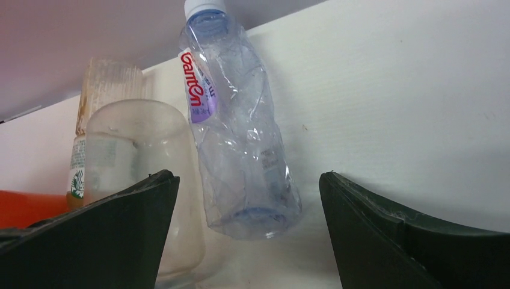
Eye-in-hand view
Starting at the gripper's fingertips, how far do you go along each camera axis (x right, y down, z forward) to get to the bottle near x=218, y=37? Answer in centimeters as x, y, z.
-2.2, -9.6, 4.1

